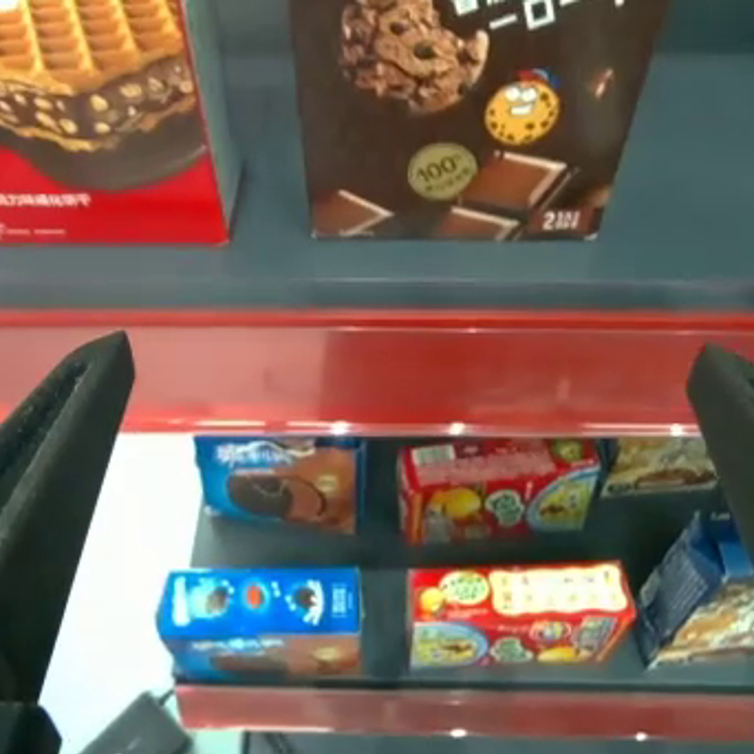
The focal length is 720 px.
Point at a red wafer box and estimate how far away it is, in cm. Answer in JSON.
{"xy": [34, 111], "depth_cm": 17.5}
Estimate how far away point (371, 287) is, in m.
0.20
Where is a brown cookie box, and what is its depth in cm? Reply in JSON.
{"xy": [475, 111], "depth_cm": 17.4}
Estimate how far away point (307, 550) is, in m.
0.58
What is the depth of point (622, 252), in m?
0.20
